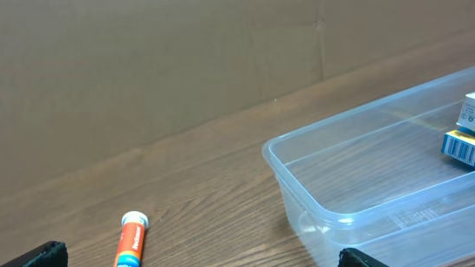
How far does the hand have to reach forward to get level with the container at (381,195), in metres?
0.191 m.
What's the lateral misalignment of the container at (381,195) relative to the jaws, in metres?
0.199 m to the right.
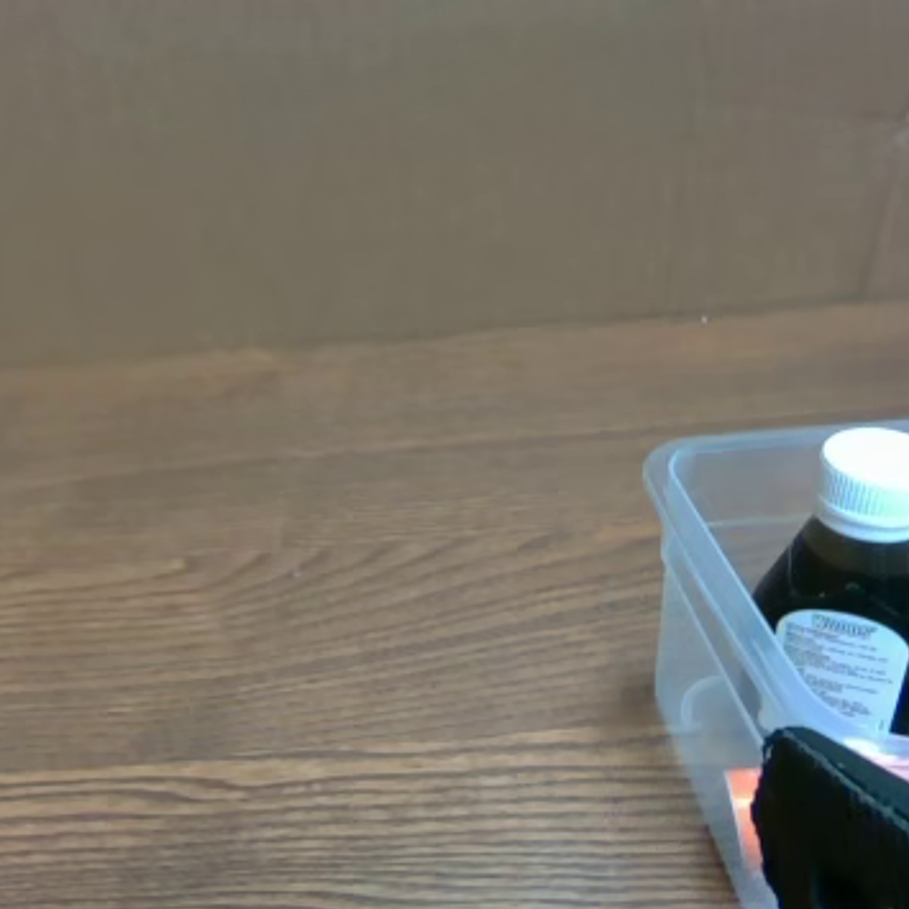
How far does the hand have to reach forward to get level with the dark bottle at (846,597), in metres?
0.123 m.
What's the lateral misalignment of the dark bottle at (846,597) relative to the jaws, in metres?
0.139 m to the right.
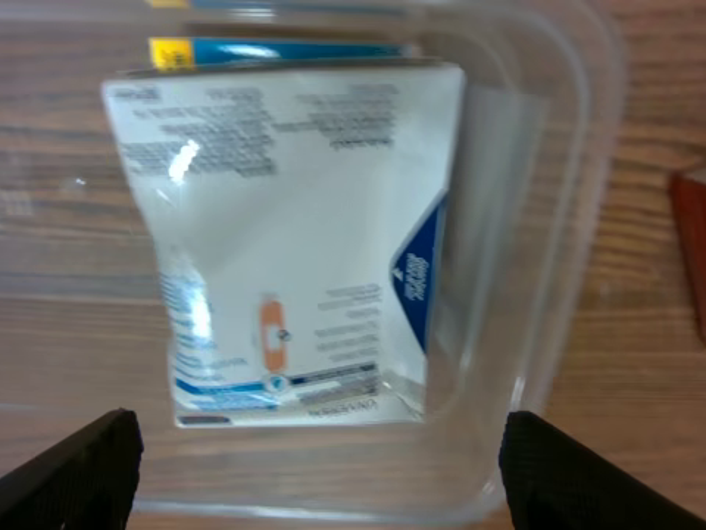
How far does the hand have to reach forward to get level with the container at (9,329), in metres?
0.124 m.
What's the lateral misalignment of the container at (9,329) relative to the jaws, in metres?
0.149 m to the left.
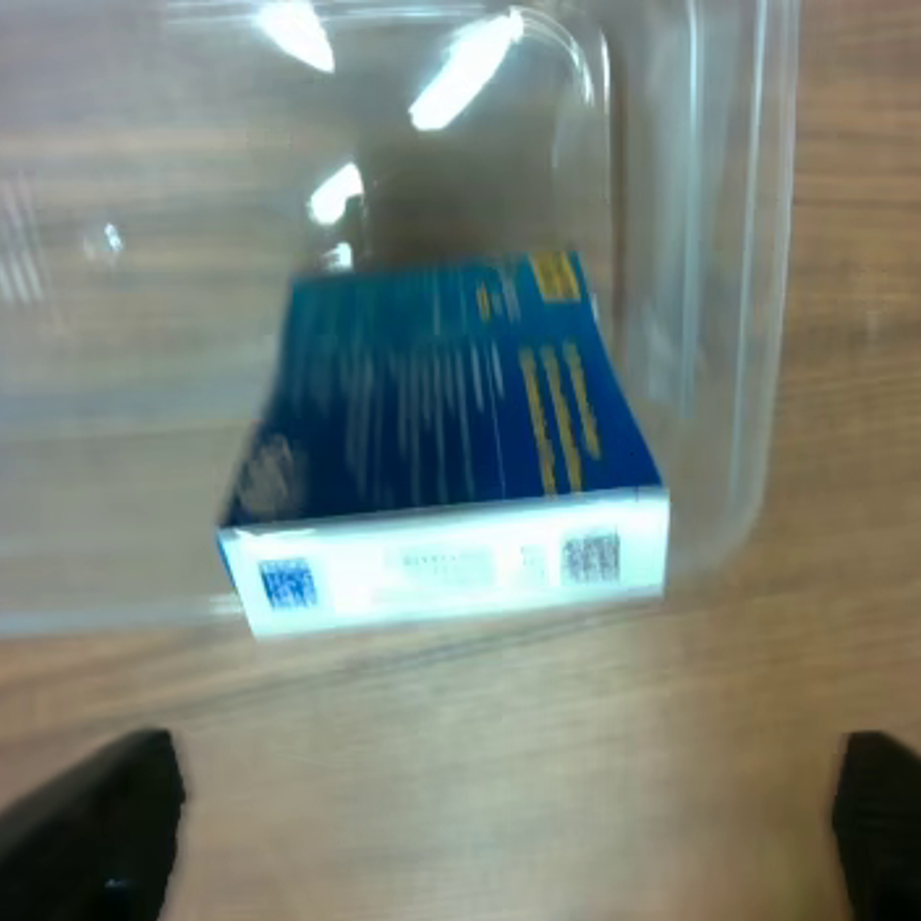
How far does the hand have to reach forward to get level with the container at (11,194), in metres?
0.172 m.
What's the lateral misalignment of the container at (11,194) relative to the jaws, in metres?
0.136 m to the left.
